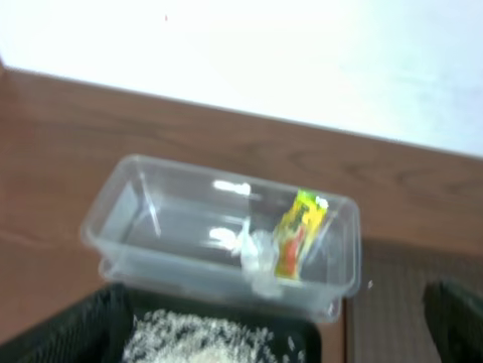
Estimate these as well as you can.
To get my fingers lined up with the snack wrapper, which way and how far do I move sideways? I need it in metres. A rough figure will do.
0.03 m right, approximately.
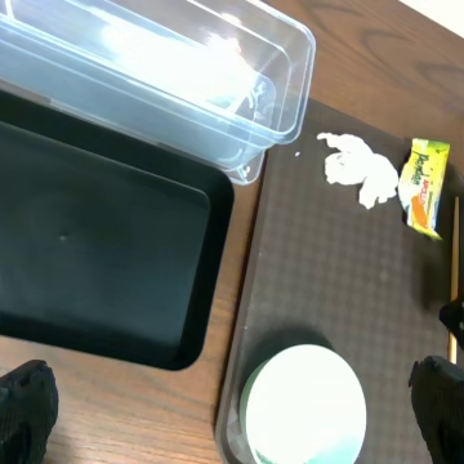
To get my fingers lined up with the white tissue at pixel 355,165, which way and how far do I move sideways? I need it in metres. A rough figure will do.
0.15 m right, approximately.
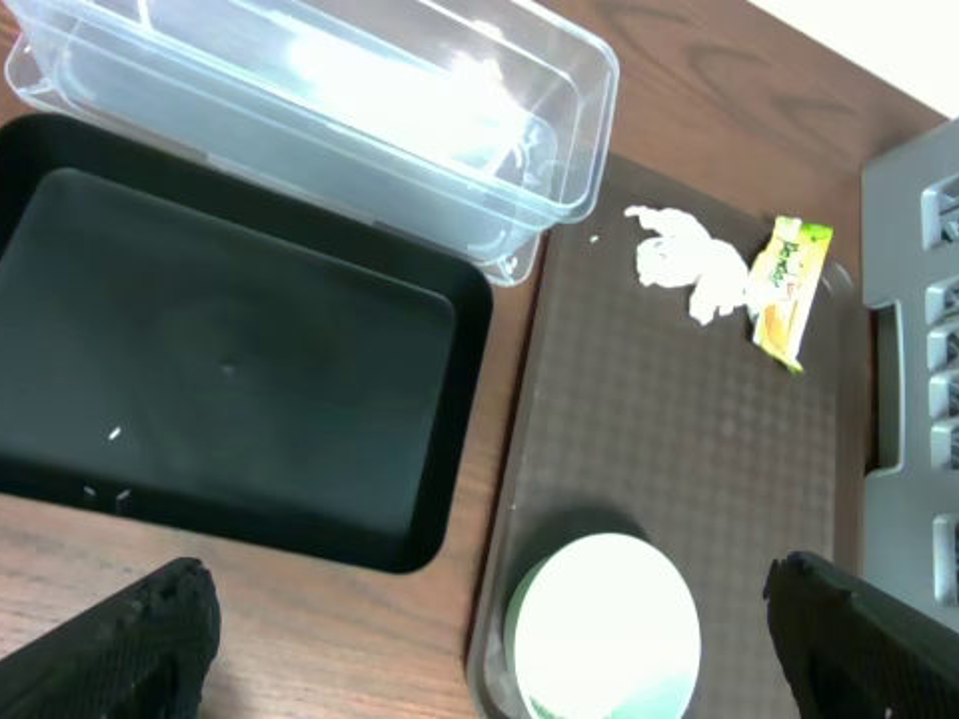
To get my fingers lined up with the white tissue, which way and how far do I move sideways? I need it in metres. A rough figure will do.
0.15 m right, approximately.
